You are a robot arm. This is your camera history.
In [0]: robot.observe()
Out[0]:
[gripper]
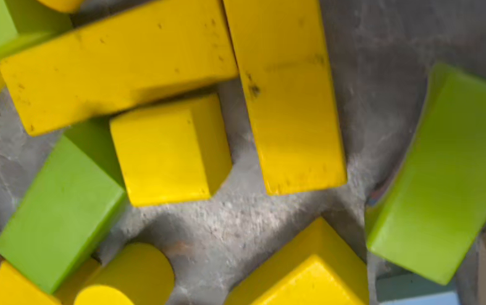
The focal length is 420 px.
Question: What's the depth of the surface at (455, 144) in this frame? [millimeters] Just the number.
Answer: 118

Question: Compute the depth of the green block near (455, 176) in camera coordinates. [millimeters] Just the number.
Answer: 120

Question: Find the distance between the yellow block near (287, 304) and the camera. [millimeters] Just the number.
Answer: 148

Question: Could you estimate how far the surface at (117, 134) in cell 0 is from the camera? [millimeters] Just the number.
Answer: 144

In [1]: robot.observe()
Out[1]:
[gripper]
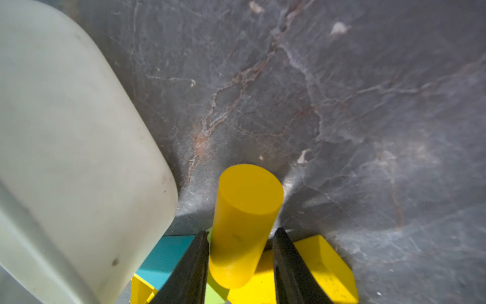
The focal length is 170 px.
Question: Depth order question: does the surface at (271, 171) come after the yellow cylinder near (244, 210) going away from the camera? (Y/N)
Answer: Y.

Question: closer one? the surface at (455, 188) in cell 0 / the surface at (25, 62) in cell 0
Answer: surface at (455, 188) in cell 0

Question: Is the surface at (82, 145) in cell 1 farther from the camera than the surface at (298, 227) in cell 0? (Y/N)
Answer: N.

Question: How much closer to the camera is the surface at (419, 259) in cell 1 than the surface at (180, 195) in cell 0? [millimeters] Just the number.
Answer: 66

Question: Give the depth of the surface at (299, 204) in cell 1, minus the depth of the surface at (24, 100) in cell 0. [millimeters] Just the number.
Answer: -75

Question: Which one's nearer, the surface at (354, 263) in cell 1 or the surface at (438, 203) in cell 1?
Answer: surface at (438, 203) in cell 1

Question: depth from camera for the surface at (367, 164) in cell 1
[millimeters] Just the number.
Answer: 71

